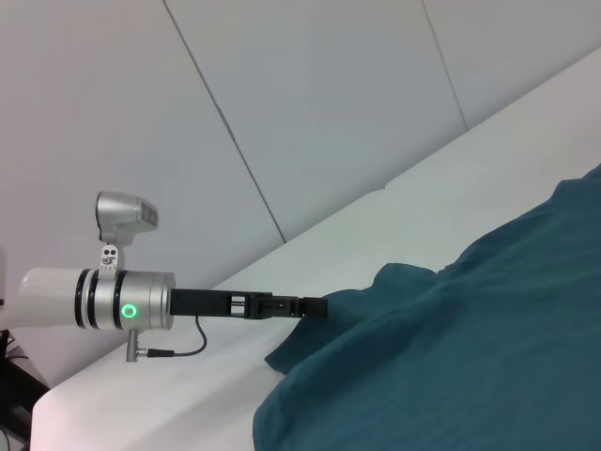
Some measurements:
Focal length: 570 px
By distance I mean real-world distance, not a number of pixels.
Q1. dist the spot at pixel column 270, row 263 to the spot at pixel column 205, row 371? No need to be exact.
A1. That's roughly 0.24 m.

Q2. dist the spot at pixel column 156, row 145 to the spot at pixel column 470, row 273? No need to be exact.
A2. That's roughly 0.49 m.

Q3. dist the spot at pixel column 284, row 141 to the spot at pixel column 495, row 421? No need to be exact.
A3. That's roughly 0.60 m.

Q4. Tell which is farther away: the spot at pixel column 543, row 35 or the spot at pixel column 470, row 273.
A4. That would be the spot at pixel column 543, row 35.

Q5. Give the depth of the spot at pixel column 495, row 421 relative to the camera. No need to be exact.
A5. That's 0.36 m.

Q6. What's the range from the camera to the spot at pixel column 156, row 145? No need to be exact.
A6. The camera is 0.81 m from the spot at pixel column 156, row 145.

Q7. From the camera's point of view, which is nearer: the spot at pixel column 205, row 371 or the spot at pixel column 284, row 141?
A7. Going with the spot at pixel column 205, row 371.

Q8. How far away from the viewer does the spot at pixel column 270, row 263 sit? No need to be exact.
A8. Roughly 0.83 m.

